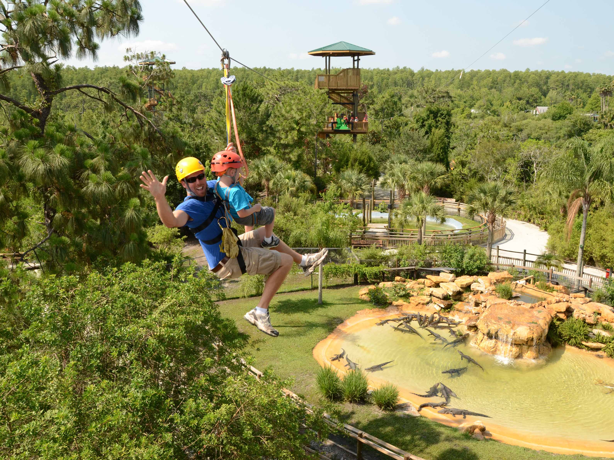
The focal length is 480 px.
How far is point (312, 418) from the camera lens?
6.12 metres

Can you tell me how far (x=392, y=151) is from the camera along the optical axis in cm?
5041

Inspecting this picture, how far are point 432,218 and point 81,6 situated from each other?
17.8m

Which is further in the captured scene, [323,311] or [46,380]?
[323,311]

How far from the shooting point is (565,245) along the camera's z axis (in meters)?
22.9

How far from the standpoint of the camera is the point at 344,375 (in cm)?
1218

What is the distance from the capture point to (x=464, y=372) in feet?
43.3

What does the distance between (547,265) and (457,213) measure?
60.2 feet

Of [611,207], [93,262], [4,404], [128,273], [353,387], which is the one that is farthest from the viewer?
[611,207]

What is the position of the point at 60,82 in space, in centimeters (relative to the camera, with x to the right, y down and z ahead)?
(-503, -302, 972)

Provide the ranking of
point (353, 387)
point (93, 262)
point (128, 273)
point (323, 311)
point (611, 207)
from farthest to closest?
point (611, 207)
point (323, 311)
point (353, 387)
point (93, 262)
point (128, 273)

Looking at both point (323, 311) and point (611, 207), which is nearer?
point (323, 311)

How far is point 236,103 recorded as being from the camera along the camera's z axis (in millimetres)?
34344

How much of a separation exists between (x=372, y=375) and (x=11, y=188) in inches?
377

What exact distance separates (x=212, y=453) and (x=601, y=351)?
46.0 feet

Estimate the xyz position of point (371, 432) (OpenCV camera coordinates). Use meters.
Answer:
(1.34, 4.20, 9.88)

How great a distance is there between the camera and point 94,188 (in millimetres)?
8469

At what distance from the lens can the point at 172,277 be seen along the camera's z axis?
6.46 m

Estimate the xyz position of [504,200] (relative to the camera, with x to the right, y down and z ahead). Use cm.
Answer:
(906, -135, 2189)

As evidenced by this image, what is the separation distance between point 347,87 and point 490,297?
2518 centimetres

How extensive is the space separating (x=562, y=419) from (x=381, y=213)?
1046 inches

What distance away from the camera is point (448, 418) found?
10766 mm

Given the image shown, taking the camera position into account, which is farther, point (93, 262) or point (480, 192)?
point (480, 192)
